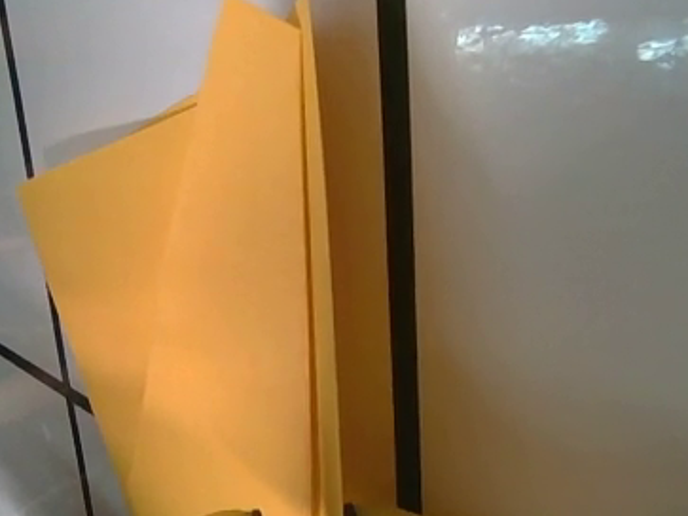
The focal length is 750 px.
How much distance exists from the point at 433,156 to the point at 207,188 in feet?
0.111

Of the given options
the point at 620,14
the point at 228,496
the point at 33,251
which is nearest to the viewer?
the point at 620,14

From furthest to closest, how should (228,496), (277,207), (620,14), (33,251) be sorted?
(33,251), (228,496), (277,207), (620,14)

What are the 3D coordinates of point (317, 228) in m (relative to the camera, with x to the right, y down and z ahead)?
(-0.003, -0.003, 0.085)

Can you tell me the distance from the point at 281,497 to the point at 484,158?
55mm

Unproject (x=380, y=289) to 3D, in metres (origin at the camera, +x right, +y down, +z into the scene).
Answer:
(0.004, 0.004, 0.088)

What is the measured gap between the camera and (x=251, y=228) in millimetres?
94

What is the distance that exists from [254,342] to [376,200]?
2.7cm

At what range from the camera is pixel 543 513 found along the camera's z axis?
0.260 feet

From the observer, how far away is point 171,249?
4.23 inches

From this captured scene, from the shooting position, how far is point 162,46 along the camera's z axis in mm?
107

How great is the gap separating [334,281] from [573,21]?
1.65 inches

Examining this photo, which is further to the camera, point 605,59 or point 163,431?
point 163,431

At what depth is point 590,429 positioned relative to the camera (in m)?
0.073

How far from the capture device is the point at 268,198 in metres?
0.090

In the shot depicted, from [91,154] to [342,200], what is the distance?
0.193 feet

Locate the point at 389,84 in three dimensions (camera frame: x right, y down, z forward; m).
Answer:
(0.005, -0.018, 0.080)

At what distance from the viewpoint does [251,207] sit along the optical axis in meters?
0.093

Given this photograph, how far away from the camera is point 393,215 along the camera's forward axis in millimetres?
84

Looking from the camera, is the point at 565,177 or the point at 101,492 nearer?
the point at 565,177

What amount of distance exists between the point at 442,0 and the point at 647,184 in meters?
0.026

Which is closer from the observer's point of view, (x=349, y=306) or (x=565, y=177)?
(x=565, y=177)

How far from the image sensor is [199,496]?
0.391 ft
